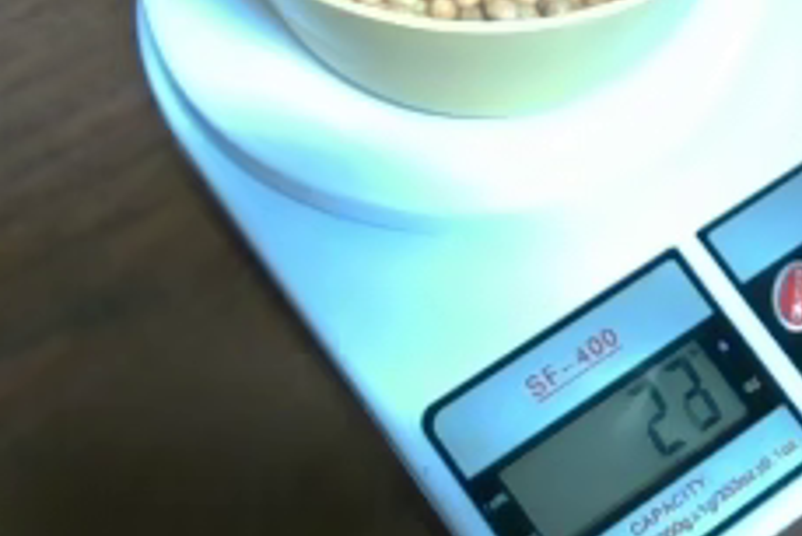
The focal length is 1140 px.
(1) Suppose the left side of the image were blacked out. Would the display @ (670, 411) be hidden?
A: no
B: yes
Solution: A: no
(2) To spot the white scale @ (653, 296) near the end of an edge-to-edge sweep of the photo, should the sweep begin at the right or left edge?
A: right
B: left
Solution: B: left
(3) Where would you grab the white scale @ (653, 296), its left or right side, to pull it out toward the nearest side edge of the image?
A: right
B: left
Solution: A: right
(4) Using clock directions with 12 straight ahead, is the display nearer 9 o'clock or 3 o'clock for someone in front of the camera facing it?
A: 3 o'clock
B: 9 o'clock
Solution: B: 9 o'clock
